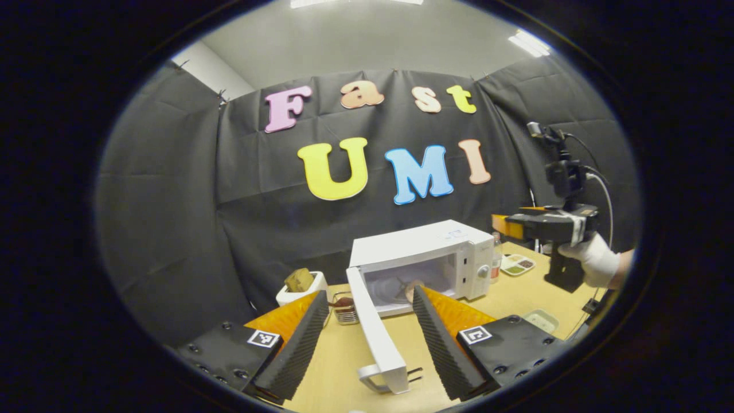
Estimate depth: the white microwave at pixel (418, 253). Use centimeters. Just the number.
49
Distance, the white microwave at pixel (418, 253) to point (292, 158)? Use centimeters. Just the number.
80
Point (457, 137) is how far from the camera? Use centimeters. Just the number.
101
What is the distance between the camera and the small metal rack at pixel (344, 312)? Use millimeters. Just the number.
542
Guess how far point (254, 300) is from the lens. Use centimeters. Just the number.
82
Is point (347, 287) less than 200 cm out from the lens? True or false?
True.
